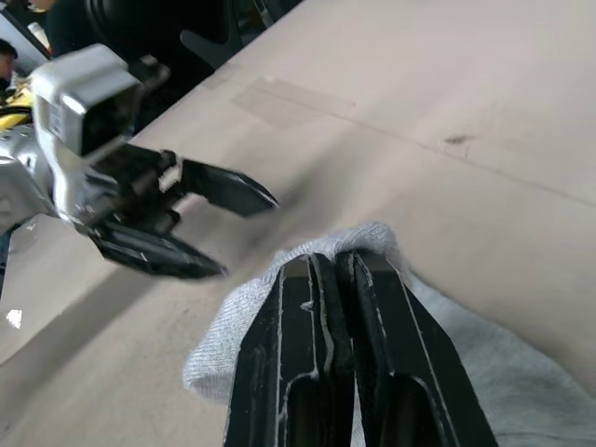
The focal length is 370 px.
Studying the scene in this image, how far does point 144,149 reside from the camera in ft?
0.740

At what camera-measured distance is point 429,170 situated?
8.91 inches

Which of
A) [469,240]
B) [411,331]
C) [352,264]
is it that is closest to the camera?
[411,331]

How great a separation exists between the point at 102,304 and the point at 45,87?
0.196 metres

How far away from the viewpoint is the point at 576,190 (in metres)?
0.173

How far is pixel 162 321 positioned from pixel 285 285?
0.699 ft

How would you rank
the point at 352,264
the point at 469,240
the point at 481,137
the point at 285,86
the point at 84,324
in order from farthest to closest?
the point at 285,86, the point at 84,324, the point at 481,137, the point at 469,240, the point at 352,264

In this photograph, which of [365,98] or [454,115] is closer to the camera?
[454,115]

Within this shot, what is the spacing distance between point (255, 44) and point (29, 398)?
0.528 m

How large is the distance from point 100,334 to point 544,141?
1.078ft

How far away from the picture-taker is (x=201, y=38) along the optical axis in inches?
32.53

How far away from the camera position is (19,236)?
1.660 ft

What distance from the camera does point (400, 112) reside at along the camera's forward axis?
0.914ft

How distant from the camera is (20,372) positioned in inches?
11.76

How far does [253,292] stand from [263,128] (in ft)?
0.925

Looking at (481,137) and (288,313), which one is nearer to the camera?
(288,313)

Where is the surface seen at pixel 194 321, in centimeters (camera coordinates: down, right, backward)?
(6.6, -6.8, -24.2)

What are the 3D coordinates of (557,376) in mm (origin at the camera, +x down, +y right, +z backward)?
(55, 93, -129)

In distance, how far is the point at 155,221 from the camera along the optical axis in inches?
9.19

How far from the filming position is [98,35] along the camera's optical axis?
0.760 m

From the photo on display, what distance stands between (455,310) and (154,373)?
7.23 inches

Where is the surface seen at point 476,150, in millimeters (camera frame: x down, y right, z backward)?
(-44, 109, -219)

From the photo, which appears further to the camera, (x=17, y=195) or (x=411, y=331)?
(x=17, y=195)
